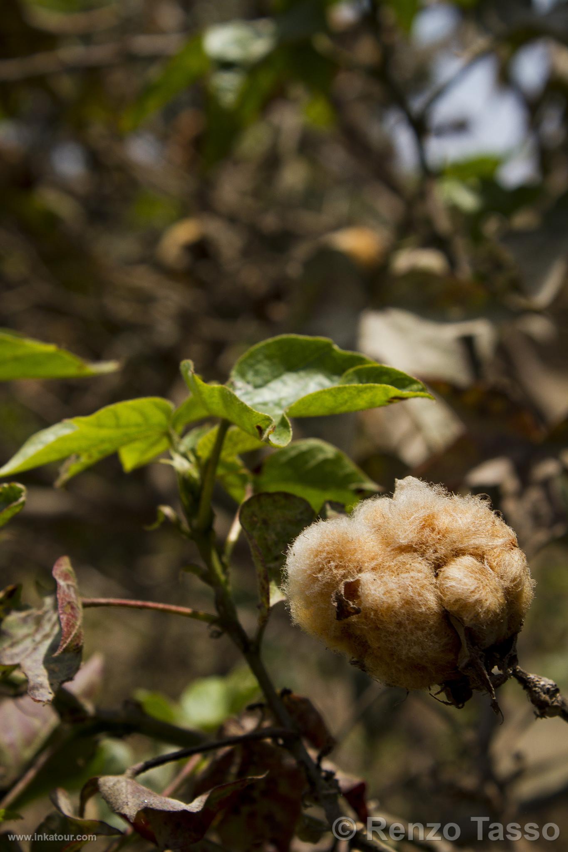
- depth at the plant stem at 209,748: 248 millimetres
- deeper object, the spot at 418,590 vs the small green leaflet at 299,385: The small green leaflet at 299,385
- camera range to the spot at 313,570: 219 millimetres
- the plant stem at 209,748 ↔ the small green leaflet at 299,385 distance: 93 millimetres
